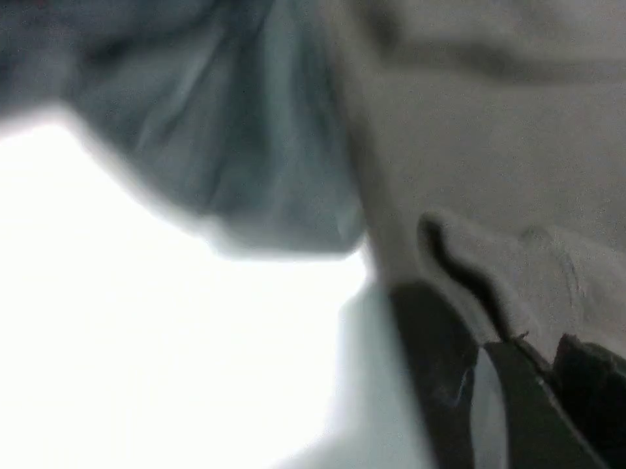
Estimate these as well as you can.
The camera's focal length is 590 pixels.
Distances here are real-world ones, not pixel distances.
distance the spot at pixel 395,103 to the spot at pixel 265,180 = 6.8 centimetres
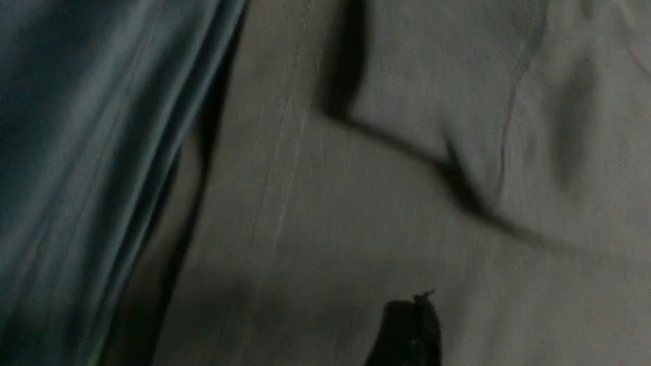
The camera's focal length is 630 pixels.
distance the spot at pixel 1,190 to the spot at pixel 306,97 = 7.4 centimetres
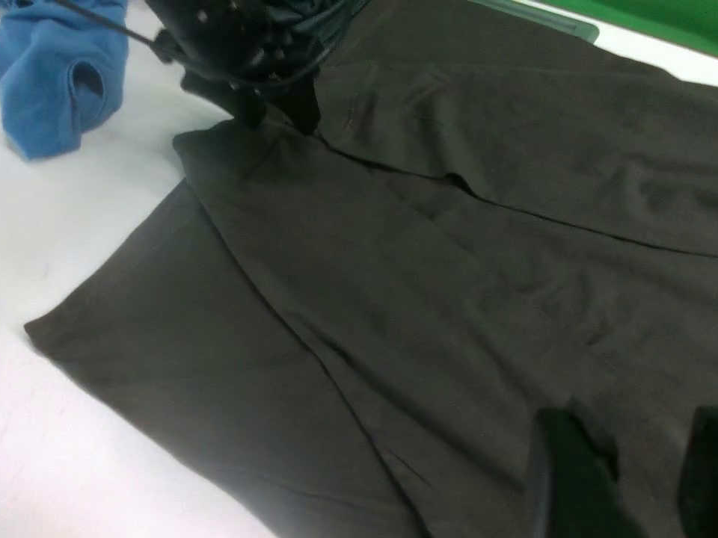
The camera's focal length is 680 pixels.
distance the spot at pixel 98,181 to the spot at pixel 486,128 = 35.2 centimetres
